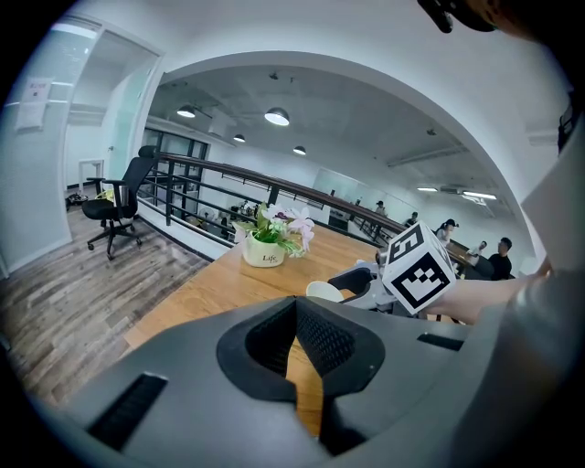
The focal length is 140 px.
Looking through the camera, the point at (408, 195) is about 537.8 cm away.
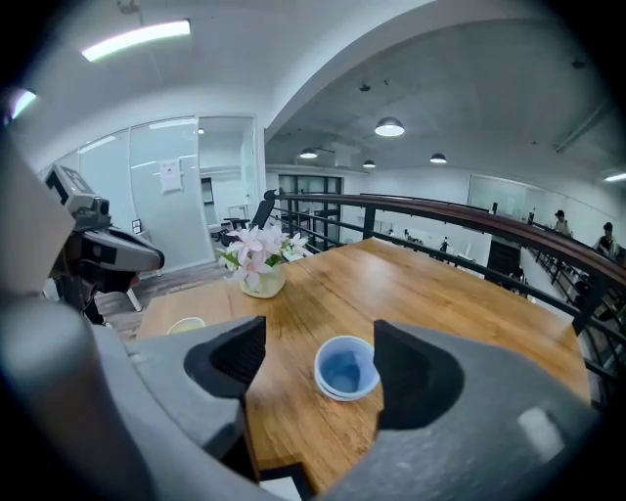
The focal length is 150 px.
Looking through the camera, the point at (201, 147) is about 333.1 cm away.
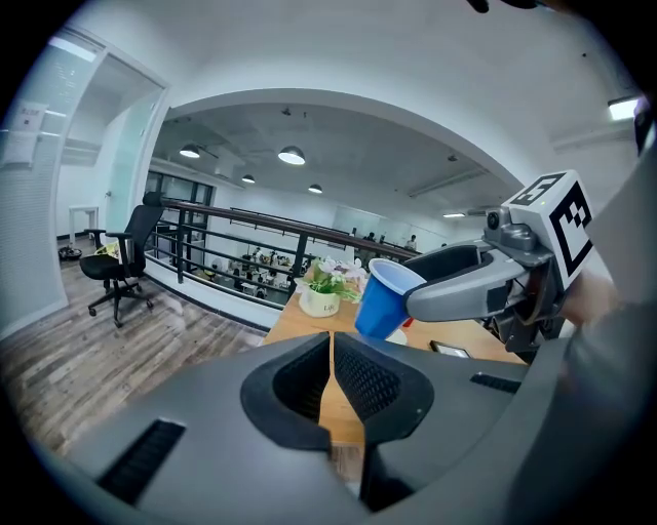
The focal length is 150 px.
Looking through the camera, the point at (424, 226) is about 629.3 cm away.
